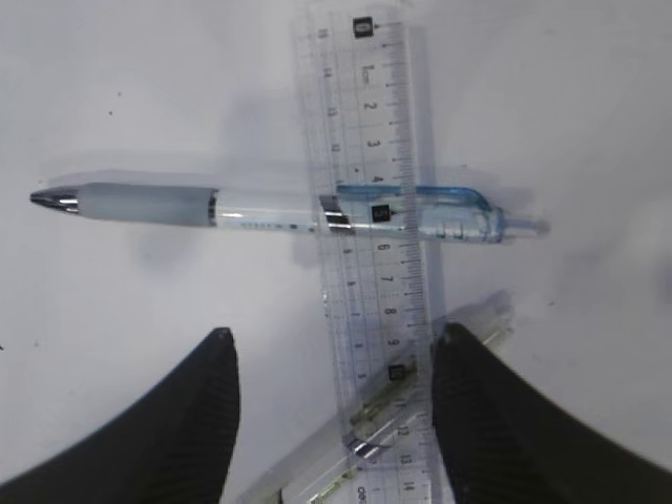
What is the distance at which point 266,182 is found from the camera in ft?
0.514

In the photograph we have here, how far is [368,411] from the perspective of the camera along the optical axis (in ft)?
0.550

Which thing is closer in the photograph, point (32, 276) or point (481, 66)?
point (481, 66)

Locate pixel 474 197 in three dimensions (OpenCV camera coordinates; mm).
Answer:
(40, -10, 152)

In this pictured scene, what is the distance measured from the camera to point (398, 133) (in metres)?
0.150

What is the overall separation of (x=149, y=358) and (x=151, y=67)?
93 millimetres

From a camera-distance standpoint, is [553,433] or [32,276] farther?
[32,276]

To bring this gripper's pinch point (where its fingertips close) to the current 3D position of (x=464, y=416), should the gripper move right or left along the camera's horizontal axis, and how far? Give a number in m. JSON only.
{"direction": "right", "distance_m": 0.025}

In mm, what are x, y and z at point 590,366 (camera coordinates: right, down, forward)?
(81, 43, 167)

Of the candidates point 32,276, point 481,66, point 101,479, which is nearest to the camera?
point 101,479

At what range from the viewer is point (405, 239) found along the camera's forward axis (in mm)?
153

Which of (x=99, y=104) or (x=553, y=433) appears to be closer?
(x=553, y=433)

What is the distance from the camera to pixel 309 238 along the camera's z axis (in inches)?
6.35

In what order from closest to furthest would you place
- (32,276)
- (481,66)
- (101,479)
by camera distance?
1. (101,479)
2. (481,66)
3. (32,276)

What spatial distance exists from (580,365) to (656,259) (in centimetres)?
4.1

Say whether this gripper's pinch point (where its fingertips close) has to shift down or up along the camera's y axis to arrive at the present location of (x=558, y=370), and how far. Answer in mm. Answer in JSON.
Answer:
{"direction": "down", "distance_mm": 19}

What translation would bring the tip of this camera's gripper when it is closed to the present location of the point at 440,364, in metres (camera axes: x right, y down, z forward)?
(0.023, 0.003, -0.009)

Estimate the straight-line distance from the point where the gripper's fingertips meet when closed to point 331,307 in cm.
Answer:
4.4

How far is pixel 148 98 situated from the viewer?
154 mm

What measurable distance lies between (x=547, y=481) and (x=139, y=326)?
14.1 cm

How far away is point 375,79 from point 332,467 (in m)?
0.124

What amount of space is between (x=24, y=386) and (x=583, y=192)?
0.634 feet

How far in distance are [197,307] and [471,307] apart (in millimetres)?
88

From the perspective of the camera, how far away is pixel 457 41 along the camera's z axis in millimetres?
146

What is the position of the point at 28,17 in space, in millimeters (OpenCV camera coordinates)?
(-90, -62, 150)

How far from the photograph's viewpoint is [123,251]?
0.542 ft

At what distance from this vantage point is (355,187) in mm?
152
